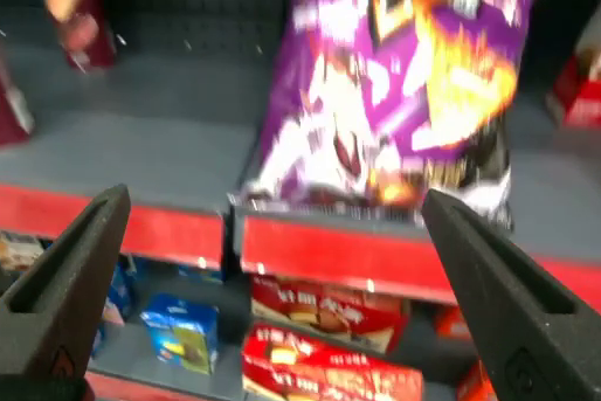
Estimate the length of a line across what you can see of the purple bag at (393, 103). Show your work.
Actual span ≈ 14.3 cm
Edges: (270, 93), (502, 112)
Span in the image = √((502 − 270)² + (112 − 93)²) = 233 px
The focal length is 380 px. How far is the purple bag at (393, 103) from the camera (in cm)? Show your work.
Depth = focal length × actual span ÷ span in the image = 380 × 14.3 ÷ 233 = 23.3 cm
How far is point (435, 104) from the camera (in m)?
0.23
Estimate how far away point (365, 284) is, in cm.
27.2
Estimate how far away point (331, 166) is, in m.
0.24
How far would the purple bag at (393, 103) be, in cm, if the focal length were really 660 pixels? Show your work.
Depth = focal length × actual span ÷ span in the image = 660 × 14.3 ÷ 233 = 40.5 cm
